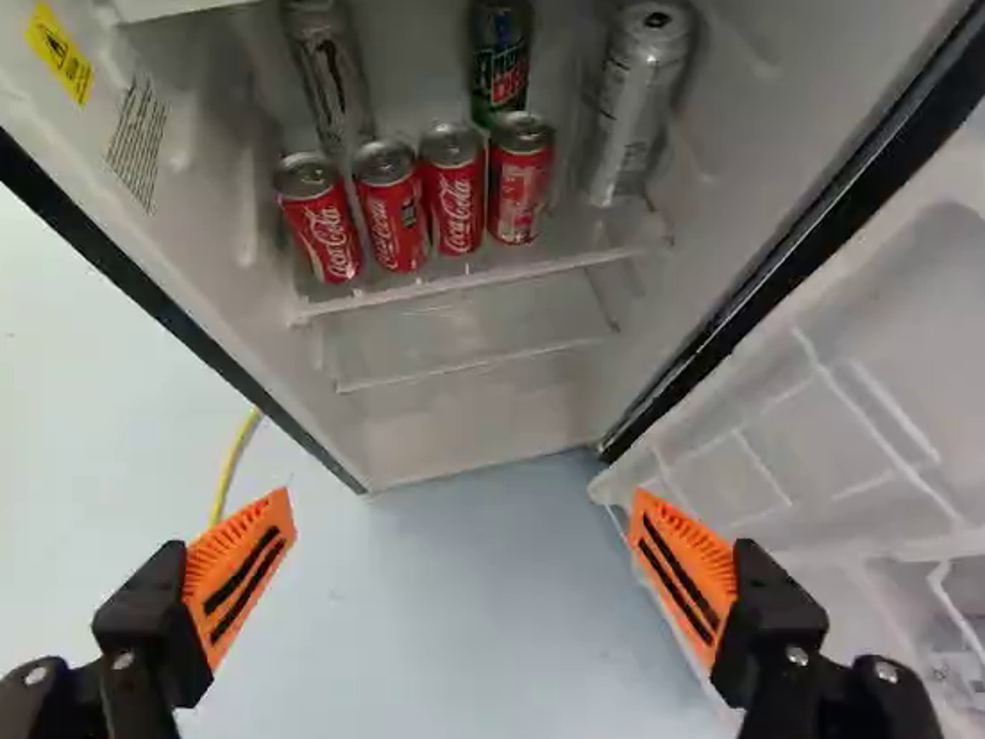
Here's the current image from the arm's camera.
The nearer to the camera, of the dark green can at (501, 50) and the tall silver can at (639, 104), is the tall silver can.
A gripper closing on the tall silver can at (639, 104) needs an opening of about 57 millimeters.
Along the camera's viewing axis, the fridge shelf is 431 millimeters out.
